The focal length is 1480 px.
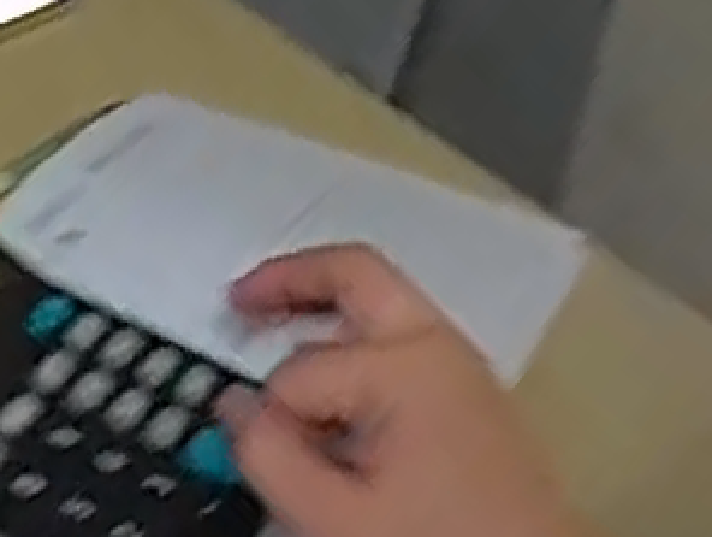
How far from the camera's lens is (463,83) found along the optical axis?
55.87 inches

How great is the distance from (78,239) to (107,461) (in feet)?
0.392

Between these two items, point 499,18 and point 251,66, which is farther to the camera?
point 499,18

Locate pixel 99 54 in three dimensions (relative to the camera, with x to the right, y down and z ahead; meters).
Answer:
(-0.120, -0.100, 0.683)

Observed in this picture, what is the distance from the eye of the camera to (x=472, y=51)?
54.28 inches

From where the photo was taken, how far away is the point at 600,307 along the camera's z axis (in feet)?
1.846

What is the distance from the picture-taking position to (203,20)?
683mm

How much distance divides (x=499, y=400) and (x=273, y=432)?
0.223 ft

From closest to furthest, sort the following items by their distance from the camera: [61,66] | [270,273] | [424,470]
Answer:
[424,470] < [270,273] < [61,66]

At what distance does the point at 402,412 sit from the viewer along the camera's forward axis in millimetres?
433

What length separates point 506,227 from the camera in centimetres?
60.5

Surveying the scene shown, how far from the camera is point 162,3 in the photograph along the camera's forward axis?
26.92 inches

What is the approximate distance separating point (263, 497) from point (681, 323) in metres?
0.200

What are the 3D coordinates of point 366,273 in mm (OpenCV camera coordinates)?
(3, 1, 467)

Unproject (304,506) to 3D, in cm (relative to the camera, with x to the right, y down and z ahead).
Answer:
(-1.5, 6.8, 42.9)

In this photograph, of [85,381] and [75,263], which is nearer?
[85,381]

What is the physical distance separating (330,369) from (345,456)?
0.086 feet

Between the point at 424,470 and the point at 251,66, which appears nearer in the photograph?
the point at 424,470

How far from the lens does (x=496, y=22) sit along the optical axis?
1.321 meters

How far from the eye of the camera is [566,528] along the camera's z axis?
441 mm

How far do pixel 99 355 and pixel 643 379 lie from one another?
0.664ft

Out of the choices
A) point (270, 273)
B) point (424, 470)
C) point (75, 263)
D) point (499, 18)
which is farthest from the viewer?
point (499, 18)
